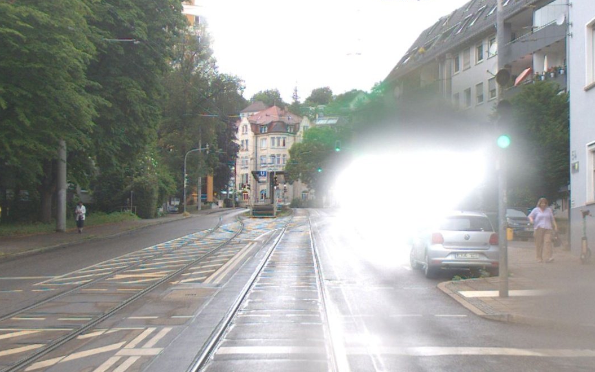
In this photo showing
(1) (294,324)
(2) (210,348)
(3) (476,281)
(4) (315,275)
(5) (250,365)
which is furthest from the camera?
(4) (315,275)

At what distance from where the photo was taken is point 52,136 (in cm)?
3412

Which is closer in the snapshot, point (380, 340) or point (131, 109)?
point (380, 340)

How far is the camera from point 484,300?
15855 millimetres

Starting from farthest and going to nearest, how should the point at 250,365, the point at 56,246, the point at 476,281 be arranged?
the point at 56,246
the point at 476,281
the point at 250,365

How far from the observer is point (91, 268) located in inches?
1003

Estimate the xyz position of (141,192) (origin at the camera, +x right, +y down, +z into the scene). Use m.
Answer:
(-12.08, 0.46, 70.98)

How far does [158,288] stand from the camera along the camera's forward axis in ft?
62.7

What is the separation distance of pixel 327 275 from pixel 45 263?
10941 mm

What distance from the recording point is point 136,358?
10402 millimetres

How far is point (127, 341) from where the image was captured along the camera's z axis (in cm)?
1176

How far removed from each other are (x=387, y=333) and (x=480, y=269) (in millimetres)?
8197

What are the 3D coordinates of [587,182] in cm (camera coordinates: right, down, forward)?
(760, -10, 2360)

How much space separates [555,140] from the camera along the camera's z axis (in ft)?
144

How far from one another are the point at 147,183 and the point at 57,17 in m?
33.5

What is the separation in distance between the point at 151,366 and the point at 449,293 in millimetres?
8352

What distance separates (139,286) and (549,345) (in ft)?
35.6

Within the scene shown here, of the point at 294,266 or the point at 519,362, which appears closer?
the point at 519,362

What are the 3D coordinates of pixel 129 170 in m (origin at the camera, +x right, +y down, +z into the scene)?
(-11.31, -1.02, 62.12)

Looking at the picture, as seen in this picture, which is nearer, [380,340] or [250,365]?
[250,365]

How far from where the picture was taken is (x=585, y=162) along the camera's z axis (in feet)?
78.4

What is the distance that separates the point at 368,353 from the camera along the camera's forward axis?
1049 centimetres

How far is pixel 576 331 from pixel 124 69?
37.6m
